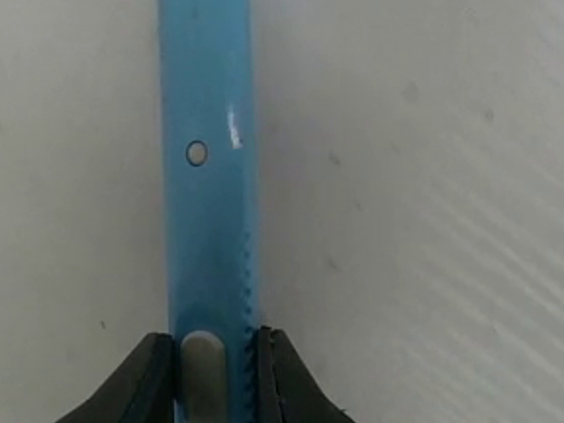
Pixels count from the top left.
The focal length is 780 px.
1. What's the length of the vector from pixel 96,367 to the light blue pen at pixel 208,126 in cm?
Around 6.2 centimetres.
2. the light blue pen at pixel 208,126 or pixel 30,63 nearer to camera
Closer: the light blue pen at pixel 208,126
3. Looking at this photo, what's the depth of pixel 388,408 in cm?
Roughly 15.1 centimetres.
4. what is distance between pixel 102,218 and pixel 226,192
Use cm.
That's roughly 3.7 centimetres.
